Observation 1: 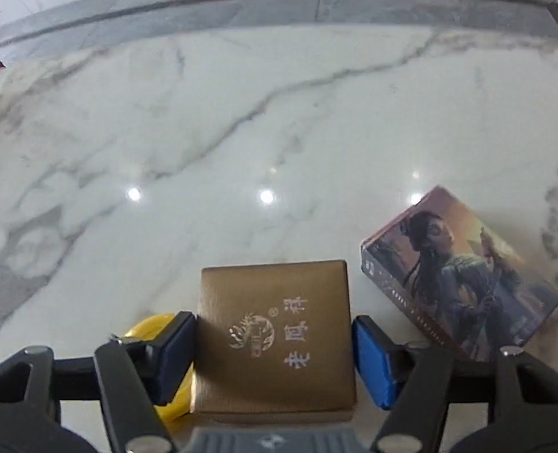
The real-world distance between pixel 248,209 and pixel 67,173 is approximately 153 mm.
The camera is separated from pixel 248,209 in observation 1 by 250 mm.
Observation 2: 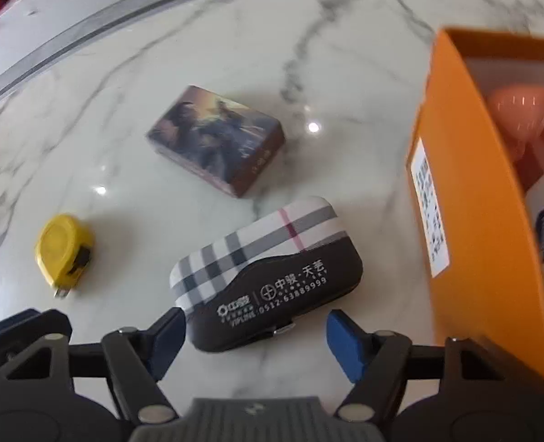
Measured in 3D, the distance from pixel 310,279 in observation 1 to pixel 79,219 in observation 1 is 179 mm.
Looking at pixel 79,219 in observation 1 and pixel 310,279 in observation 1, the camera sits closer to pixel 310,279 in observation 1.
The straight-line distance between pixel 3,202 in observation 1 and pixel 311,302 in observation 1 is 272 mm.
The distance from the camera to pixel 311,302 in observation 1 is 165 mm.
